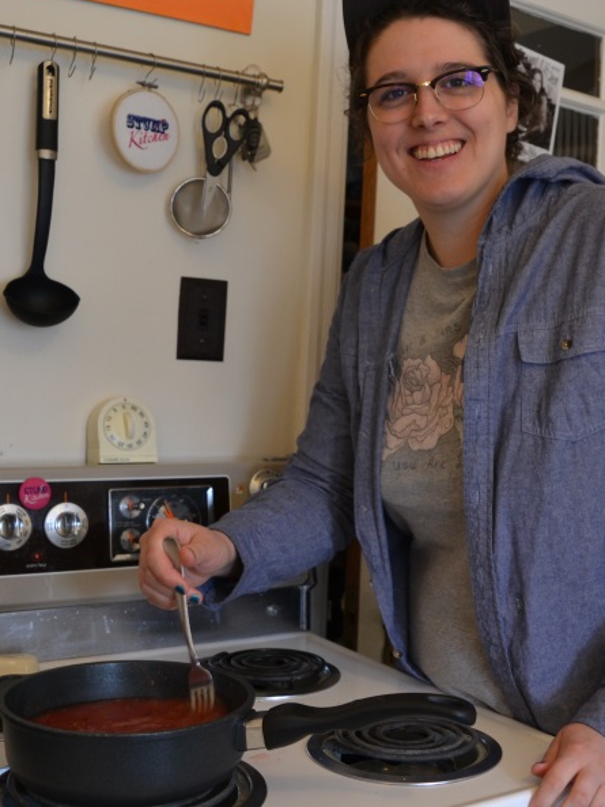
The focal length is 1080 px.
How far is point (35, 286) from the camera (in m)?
1.480
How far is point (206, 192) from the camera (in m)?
1.648
